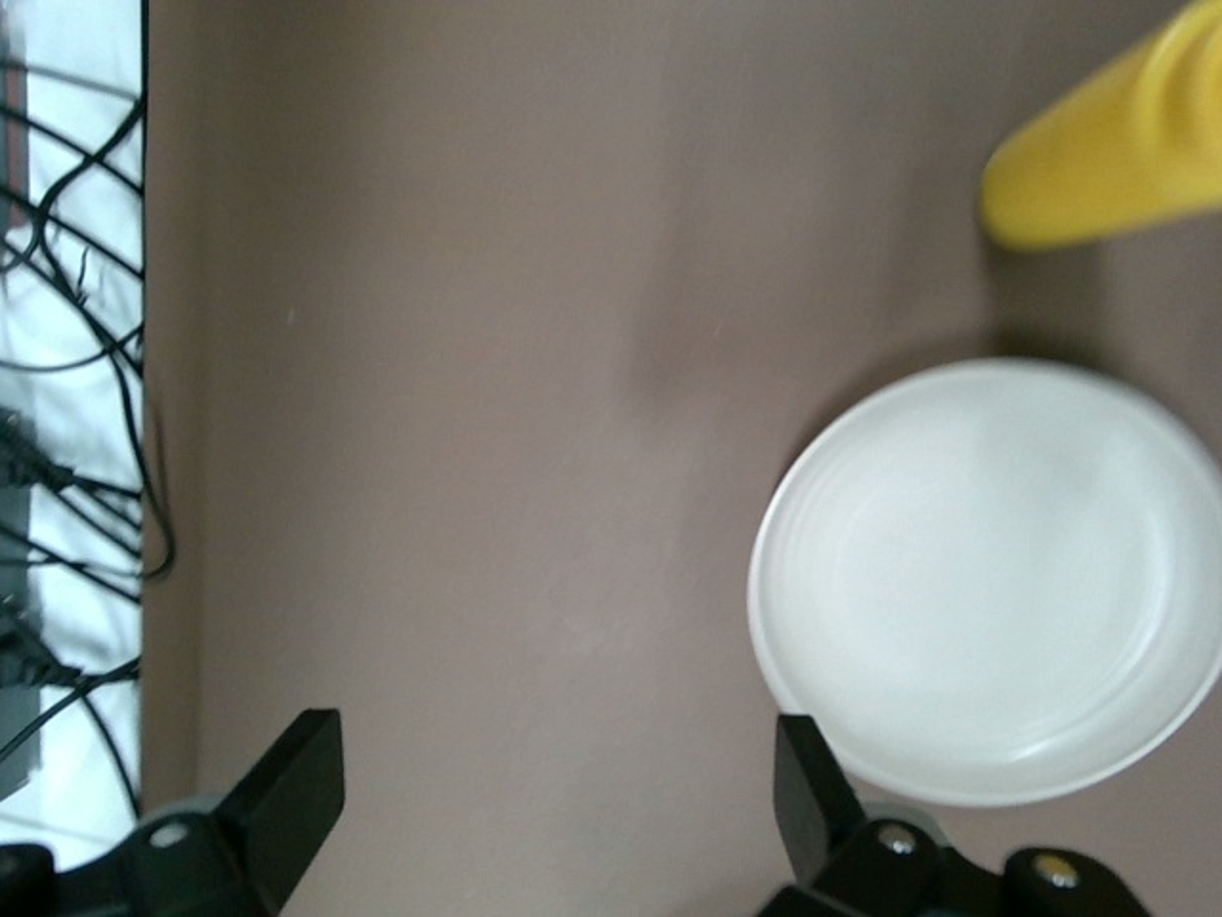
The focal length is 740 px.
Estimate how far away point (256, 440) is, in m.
0.398
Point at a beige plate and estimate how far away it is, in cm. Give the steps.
Position in the image: (995, 574)
Endpoints: (984, 360), (984, 807)
Size in the image = 807 − 360 = 447 px
Physical size ≈ 20.5 cm
Distance from the camera = focal length × physical size / size in the image = 740 × 20.5 / 447 = 33.9 cm
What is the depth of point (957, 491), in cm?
33.0
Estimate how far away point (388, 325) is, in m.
0.371
